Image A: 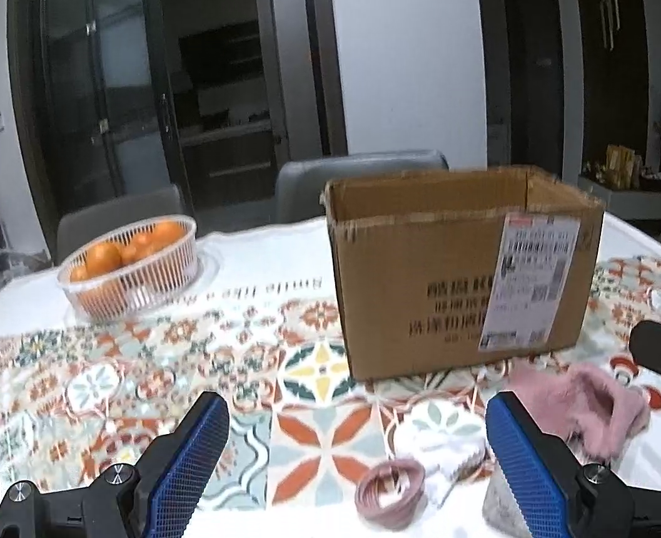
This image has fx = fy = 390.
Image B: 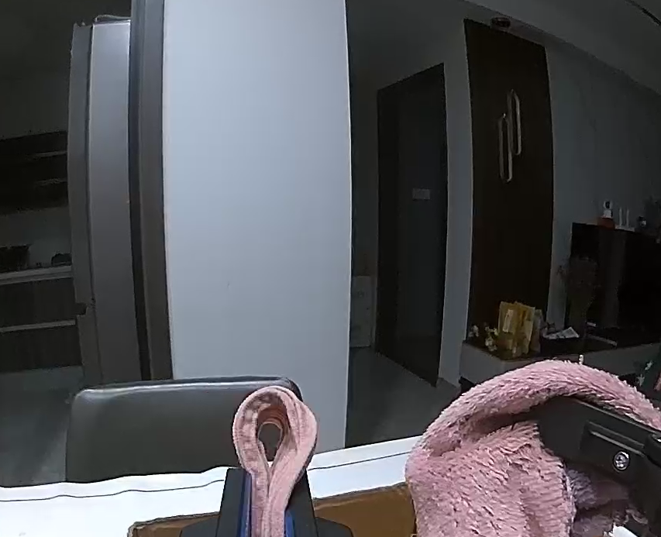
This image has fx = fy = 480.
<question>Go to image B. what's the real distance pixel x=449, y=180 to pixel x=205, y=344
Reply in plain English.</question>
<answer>About 1.954 meters, straight-line.</answer>
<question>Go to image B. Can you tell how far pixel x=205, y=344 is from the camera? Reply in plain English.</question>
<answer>1.390 meters from the camera.</answer>
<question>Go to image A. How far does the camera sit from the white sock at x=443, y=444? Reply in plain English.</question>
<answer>Around 0.237 meters.</answer>
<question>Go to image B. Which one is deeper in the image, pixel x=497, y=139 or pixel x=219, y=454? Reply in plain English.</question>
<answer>I'd go with pixel x=497, y=139.</answer>
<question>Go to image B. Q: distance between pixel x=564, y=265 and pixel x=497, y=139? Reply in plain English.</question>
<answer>approx 0.931 meters</answer>
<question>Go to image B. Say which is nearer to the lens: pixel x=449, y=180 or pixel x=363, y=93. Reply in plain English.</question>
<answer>Pixel x=449, y=180 is closest.</answer>
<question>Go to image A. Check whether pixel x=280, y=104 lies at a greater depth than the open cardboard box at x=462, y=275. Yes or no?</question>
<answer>Yes.</answer>
